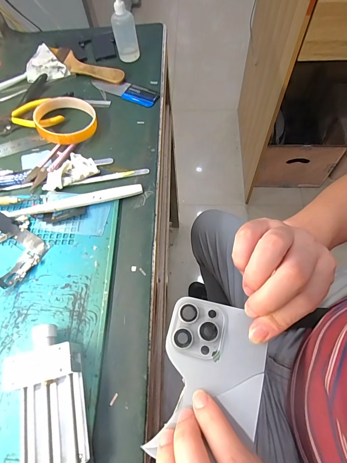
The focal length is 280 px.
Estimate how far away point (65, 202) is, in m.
0.332
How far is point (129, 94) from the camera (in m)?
0.429
